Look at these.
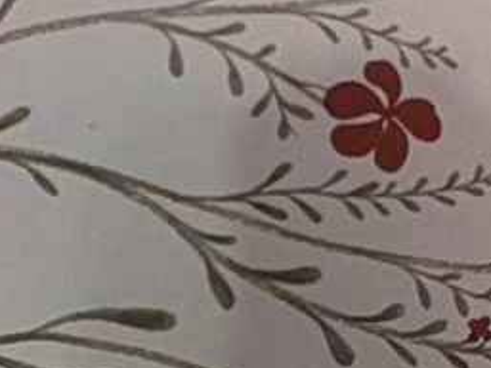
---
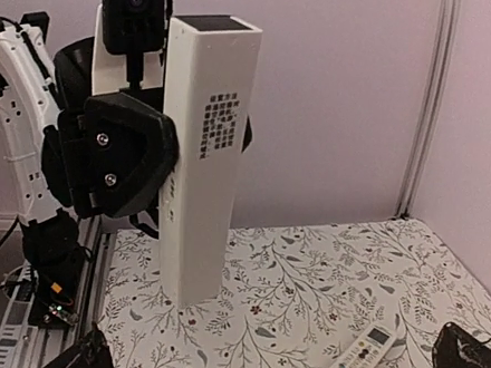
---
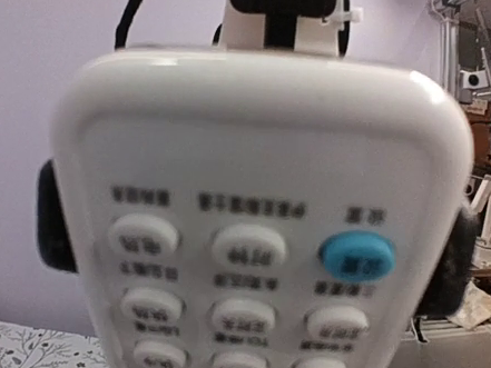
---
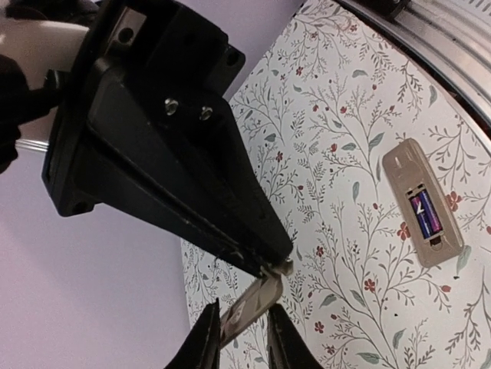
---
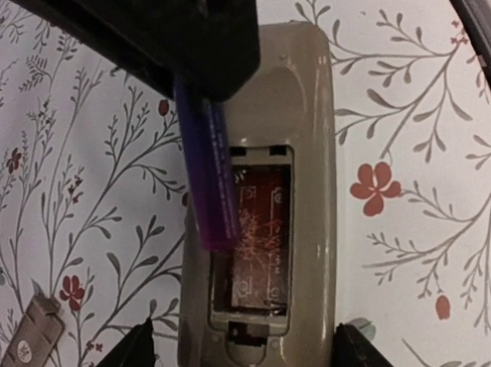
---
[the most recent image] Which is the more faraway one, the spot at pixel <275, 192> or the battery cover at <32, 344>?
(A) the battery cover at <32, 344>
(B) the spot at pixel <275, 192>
(A) the battery cover at <32, 344>
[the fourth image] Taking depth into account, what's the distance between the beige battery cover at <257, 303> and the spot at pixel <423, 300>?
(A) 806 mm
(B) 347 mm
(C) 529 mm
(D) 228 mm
(D) 228 mm
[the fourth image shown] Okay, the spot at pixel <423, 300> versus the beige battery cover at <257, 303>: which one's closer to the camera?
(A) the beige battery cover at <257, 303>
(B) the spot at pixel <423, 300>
(A) the beige battery cover at <257, 303>
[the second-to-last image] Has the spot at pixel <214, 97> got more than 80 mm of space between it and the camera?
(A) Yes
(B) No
(A) Yes
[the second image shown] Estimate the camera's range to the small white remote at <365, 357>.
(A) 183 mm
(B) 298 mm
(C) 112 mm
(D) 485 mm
(D) 485 mm
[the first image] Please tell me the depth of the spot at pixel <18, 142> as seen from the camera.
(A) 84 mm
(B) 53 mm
(A) 84 mm
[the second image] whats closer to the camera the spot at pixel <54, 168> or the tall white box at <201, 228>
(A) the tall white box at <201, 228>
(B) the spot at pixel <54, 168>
(A) the tall white box at <201, 228>
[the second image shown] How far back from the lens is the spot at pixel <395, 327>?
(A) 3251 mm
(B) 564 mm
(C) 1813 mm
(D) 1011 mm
(B) 564 mm
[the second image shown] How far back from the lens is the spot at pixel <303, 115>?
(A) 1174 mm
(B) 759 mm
(B) 759 mm
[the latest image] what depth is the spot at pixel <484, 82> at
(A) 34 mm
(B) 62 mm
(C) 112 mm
(C) 112 mm
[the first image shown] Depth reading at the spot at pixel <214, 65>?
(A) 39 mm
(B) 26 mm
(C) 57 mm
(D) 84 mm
(D) 84 mm
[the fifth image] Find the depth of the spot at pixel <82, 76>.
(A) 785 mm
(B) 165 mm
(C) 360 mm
(B) 165 mm
